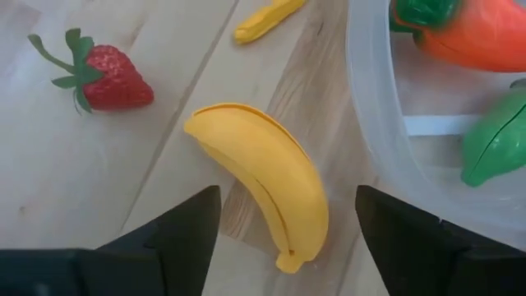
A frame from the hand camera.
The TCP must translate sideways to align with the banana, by 1.1 cm to the left.
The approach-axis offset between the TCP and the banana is 1.5 cm.
